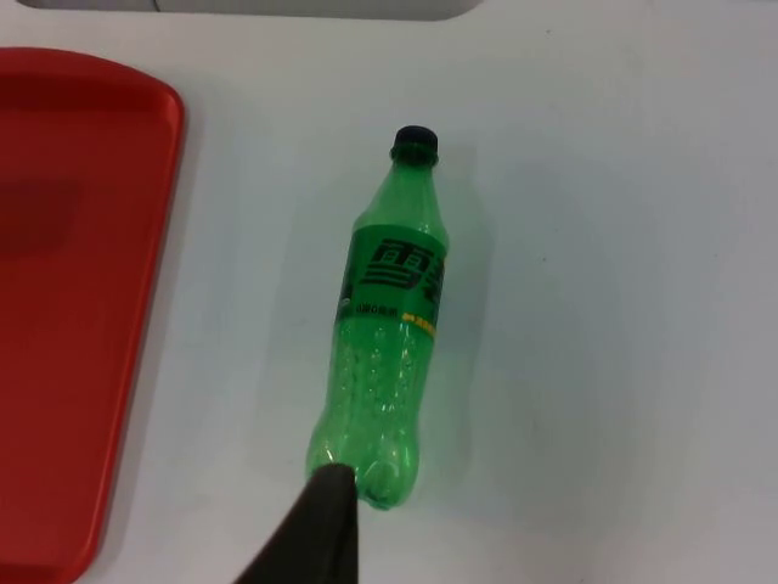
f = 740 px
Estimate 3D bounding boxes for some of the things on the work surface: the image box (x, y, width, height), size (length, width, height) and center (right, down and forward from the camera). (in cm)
- green plastic bottle: [306, 127, 143, 382]; [23.5, 5.8, 6.2]; [0.3, 0.8, 45.0] cm

